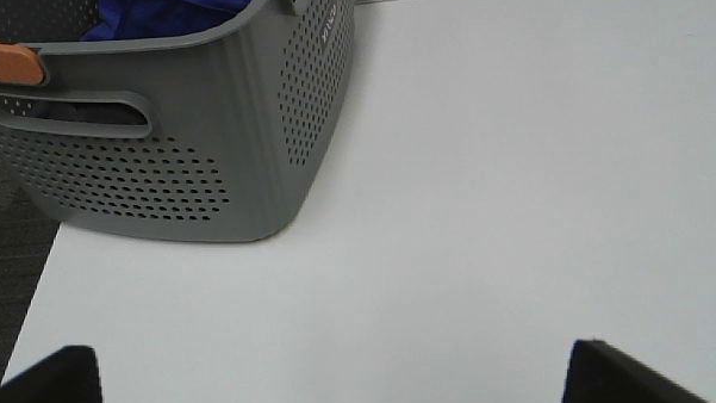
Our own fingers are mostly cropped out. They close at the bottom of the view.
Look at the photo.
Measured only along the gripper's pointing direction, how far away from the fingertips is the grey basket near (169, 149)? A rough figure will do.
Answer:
approximately 285 mm
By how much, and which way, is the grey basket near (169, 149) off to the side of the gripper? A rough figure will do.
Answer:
left: 104 mm
